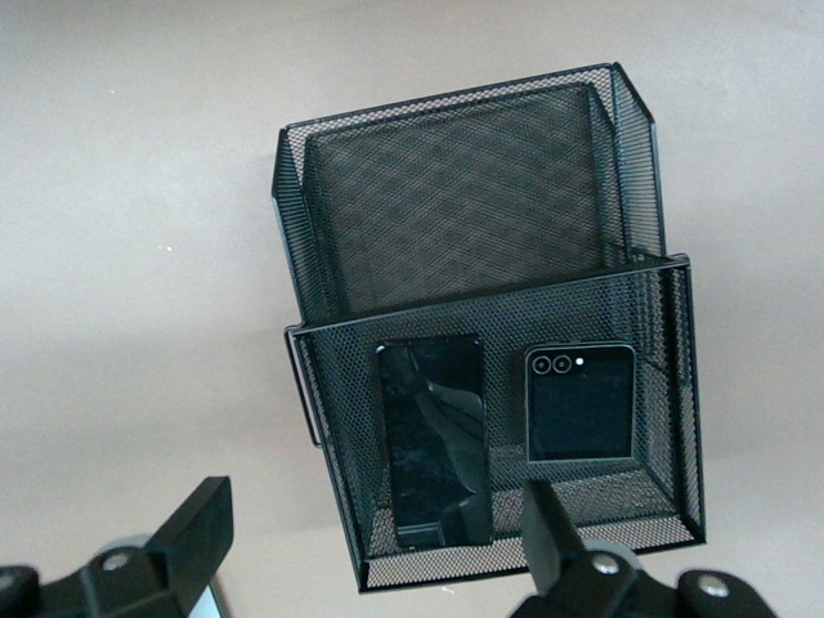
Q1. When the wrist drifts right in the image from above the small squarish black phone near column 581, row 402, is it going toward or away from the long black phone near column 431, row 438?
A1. away from

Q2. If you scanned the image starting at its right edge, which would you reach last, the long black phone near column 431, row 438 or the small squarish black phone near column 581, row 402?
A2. the long black phone

